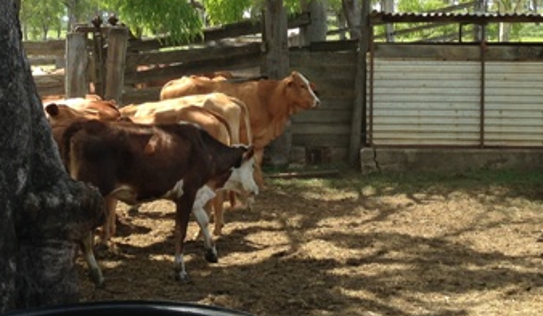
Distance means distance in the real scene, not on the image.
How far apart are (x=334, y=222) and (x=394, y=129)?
445 cm

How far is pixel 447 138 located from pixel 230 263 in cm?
702

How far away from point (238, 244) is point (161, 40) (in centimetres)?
712

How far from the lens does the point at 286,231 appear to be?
12631 millimetres

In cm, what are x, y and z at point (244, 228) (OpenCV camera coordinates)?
(-30, 79, 1291)

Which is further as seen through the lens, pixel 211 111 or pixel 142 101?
pixel 142 101

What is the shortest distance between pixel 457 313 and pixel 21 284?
3843 millimetres

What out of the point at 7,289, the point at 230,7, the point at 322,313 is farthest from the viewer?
the point at 230,7

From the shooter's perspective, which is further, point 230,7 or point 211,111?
point 230,7

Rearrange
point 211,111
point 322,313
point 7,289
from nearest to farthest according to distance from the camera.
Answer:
point 7,289
point 322,313
point 211,111

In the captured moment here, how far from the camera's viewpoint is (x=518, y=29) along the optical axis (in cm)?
5257

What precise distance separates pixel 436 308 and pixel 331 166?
8401 mm

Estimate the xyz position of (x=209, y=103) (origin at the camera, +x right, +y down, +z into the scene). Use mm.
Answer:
(-782, -690, 14400)

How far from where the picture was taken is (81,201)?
6.71m

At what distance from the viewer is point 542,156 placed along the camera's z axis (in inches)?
672

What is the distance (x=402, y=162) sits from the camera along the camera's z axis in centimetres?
1707

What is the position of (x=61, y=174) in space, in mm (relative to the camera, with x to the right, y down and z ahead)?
(-1267, 97, 6868)

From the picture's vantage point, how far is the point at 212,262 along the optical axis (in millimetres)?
11095

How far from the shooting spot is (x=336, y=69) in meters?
17.6

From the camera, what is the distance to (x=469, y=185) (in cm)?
1554

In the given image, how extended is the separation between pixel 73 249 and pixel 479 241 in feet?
20.6

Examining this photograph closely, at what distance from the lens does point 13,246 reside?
6.52 m
